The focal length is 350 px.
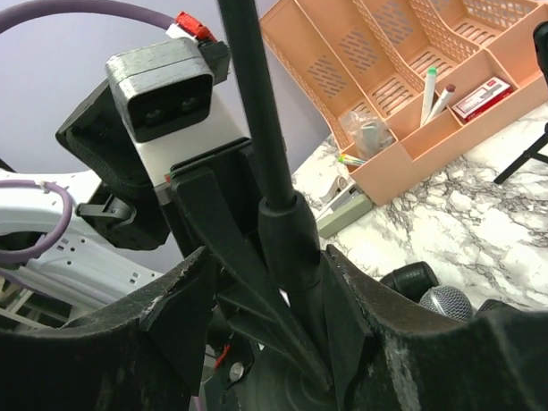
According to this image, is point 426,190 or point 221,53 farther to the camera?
point 426,190

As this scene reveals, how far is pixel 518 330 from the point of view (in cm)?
3.2

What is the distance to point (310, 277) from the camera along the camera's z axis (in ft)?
0.494

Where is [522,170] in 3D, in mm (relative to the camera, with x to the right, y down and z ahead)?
(311, -44, 428)

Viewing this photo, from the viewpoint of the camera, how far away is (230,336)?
1.979 feet

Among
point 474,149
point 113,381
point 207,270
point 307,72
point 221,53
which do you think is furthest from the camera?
point 307,72

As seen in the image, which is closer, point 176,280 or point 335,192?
point 176,280

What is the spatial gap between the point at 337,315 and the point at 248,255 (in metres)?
0.085

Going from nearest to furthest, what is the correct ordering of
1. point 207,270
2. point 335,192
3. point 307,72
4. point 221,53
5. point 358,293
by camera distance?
point 358,293, point 207,270, point 221,53, point 335,192, point 307,72

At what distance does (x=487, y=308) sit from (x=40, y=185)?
0.451 m

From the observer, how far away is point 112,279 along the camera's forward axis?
1.639 feet

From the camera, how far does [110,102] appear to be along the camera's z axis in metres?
0.220

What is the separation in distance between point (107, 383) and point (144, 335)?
13mm

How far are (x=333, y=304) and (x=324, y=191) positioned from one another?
20.78 inches

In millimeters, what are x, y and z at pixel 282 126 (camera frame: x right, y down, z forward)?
(21, -182, 810)

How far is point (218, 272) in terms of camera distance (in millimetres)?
196

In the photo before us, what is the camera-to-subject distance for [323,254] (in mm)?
131

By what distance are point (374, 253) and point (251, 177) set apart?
0.378 m

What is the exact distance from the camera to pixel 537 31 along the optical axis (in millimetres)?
272

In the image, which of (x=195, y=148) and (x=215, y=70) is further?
(x=195, y=148)

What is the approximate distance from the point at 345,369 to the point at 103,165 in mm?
211

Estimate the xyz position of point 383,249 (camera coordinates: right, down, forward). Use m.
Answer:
(0.160, 0.065, 0.507)

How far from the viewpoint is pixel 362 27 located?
0.679 meters
